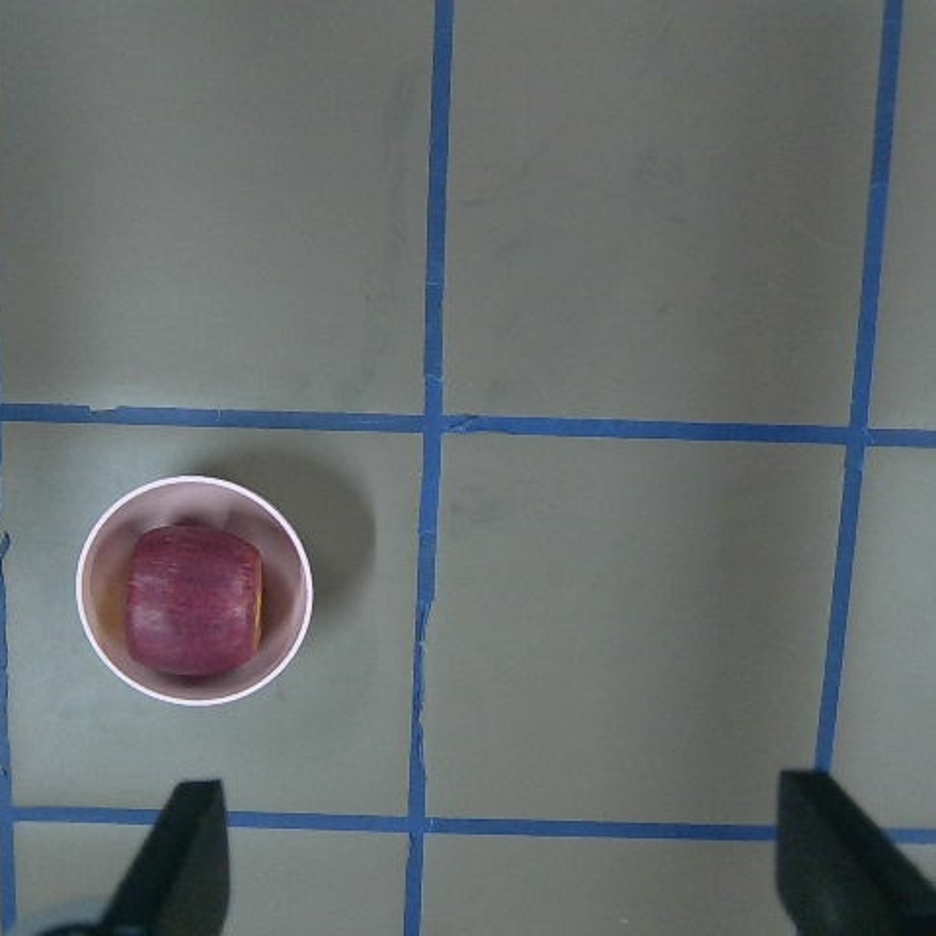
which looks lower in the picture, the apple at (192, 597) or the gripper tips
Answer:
the gripper tips
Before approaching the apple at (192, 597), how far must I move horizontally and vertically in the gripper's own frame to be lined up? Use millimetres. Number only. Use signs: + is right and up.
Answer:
[-134, -37]
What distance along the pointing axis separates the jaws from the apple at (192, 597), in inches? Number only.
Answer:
11.5
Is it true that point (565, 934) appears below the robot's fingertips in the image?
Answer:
yes
